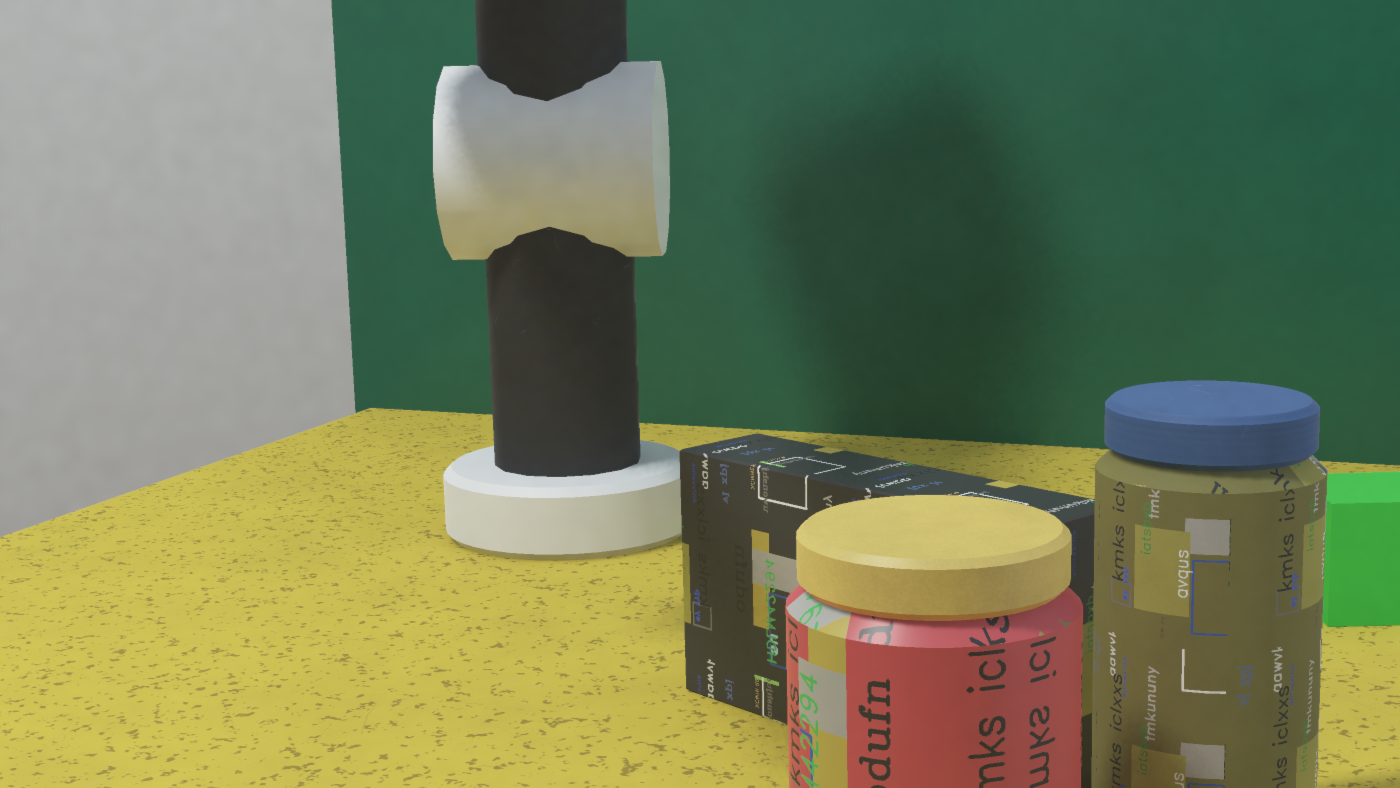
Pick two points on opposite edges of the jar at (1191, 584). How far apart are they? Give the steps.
Physical span ~ 6.1 cm
Edges: (1094, 583), (1323, 586)
Span in pixels = sqrt((1323 - 1094)**2 + (586 - 583)**2) = 229 px
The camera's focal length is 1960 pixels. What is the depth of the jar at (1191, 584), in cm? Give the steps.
Depth = focal length * physical span / span in pixels = 1960 * 6.1 / 229 = 52.2 cm
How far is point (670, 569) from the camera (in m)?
0.897
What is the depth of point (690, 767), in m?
0.656
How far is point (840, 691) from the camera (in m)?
0.471
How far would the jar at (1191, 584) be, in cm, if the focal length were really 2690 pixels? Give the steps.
Depth = focal length * physical span / span in pixels = 2690 * 6.1 / 229 = 71.7 cm
